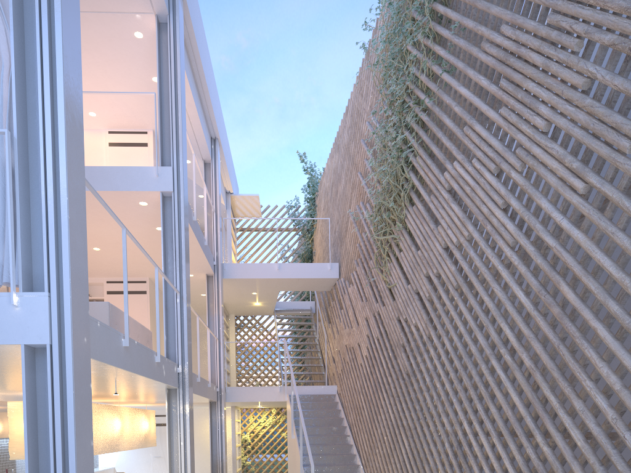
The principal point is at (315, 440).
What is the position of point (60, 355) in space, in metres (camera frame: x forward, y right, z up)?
(1.63, -0.82, 0.27)

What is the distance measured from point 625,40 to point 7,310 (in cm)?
201

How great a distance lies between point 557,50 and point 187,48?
3430mm

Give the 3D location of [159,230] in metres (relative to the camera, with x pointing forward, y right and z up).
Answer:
(4.08, -1.26, 1.69)

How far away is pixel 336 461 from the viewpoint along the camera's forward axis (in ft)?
15.1

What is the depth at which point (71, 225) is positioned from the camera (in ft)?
5.34

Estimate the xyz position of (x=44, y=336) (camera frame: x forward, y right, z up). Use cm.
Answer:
(161, -86, 33)

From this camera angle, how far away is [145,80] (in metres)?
4.05

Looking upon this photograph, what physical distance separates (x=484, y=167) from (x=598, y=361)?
121 cm

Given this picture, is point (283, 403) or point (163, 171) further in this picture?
point (283, 403)

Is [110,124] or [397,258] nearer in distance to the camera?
[397,258]

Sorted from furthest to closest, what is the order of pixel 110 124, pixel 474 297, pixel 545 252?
pixel 110 124 > pixel 474 297 > pixel 545 252

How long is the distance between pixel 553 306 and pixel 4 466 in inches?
192

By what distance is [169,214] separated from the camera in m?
3.51

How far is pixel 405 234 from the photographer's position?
3300 mm

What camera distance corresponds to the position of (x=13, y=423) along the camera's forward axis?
3.60m

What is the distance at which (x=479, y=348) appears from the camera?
246 cm

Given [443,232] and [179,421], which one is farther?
[179,421]

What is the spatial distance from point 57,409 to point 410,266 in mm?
2391

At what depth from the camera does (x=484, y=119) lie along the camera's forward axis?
2.38 m

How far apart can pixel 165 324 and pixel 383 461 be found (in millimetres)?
1869

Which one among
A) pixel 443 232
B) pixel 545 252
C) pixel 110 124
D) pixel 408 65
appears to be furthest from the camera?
pixel 110 124

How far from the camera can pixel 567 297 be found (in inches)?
67.6
